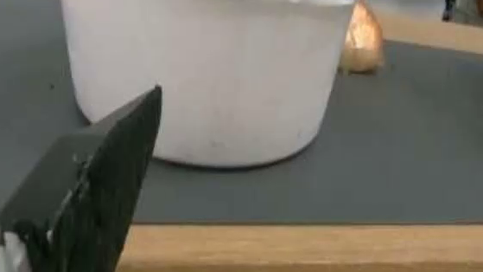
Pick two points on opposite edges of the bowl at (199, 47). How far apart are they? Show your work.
Actual size ≈ 18.2 cm
Opposite edges: (64, 22), (335, 74)
Apparent size = √((335 - 64)² + (74 - 22)²) = 276 px
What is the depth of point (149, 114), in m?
0.122
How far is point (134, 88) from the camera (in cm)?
25.0
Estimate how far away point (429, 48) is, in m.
0.682
